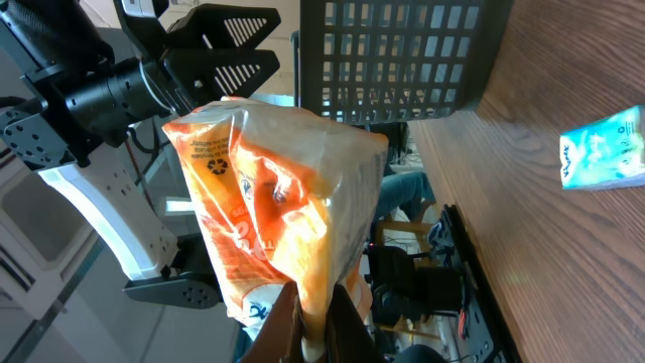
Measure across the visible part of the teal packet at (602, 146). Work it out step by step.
Actual span ≈ 5.2 cm
Endpoints: (602, 119), (602, 188)
Span in pixels = 188 − 119 = 69 px
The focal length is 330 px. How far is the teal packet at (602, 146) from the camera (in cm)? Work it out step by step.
Depth = focal length × actual span / span in pixels = 330 × 5.2 / 69 = 24.9 cm
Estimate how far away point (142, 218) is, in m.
0.396
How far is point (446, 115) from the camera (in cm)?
51.1
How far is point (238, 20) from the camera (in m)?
0.321
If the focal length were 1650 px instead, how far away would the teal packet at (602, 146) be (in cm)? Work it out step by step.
Depth = focal length × actual span / span in pixels = 1650 × 5.2 / 69 = 124.3 cm
